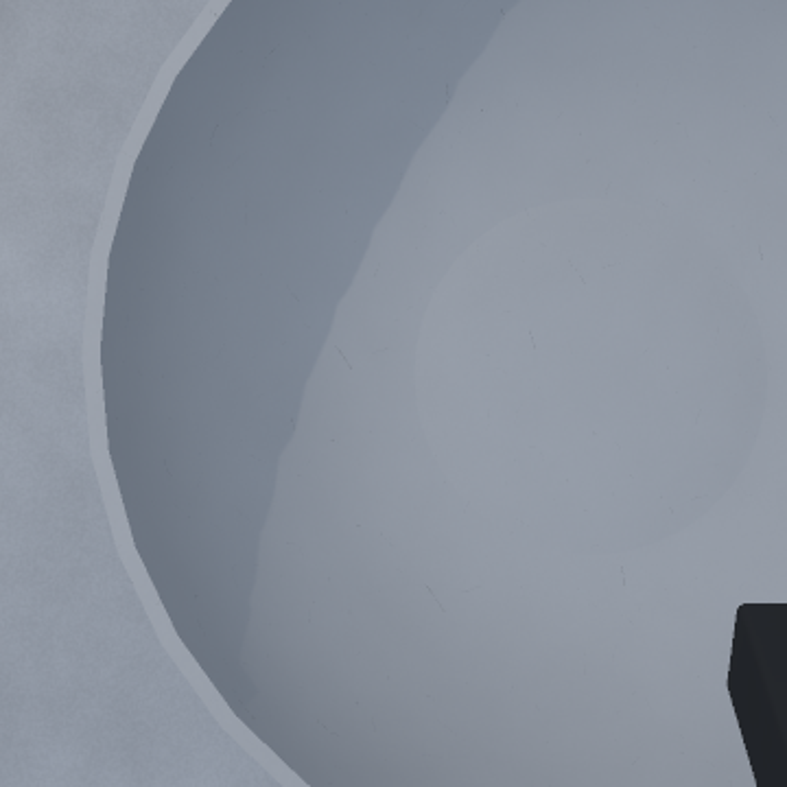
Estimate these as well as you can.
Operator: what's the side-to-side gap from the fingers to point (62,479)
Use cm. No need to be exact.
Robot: 7 centimeters to the left.
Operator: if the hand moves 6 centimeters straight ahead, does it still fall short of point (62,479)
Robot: Yes.
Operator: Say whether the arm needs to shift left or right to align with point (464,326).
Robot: Right.
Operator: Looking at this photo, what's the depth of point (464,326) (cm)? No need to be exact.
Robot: 28 centimeters.
